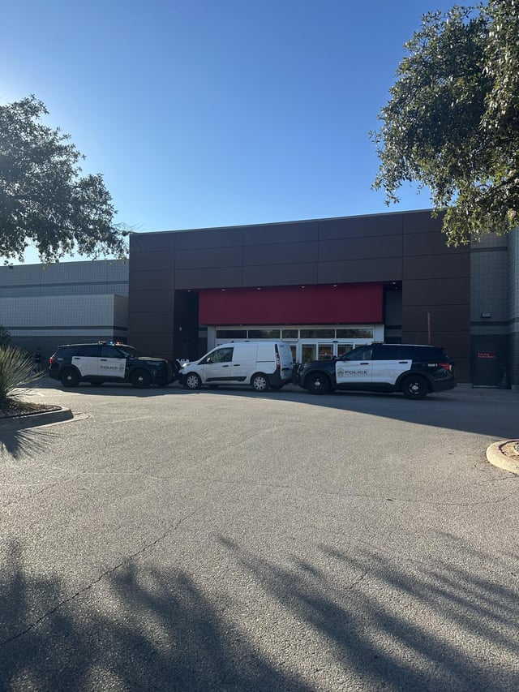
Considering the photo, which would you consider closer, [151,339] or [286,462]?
[286,462]

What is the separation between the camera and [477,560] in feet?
12.7

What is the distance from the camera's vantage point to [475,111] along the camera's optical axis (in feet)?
25.6

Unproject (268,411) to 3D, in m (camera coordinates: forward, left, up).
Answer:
(12.38, -0.21, -1.60)

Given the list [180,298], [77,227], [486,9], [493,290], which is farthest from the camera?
[180,298]

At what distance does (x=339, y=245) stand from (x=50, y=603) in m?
23.4

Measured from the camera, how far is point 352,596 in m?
3.33

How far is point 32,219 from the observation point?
12766mm

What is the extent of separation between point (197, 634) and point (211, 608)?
29cm

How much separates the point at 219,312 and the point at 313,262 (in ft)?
19.0

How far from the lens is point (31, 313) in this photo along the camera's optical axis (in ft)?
103

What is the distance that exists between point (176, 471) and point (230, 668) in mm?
3971

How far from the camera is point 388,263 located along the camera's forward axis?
2428 centimetres

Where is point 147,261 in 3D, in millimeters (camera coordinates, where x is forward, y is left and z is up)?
(28297, 6243, 4688)

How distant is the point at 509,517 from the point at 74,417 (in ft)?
29.6

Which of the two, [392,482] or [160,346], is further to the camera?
[160,346]

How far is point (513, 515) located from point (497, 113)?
17.2 feet

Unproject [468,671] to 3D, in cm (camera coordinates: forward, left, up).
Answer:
(259, -106, -165)

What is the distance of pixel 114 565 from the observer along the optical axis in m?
3.76

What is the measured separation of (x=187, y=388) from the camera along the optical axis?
20.0m

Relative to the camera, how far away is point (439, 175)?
360 inches

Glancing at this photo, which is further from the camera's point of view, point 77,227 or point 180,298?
point 180,298

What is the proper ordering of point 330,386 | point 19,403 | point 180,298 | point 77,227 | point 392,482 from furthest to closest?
point 180,298, point 330,386, point 77,227, point 19,403, point 392,482
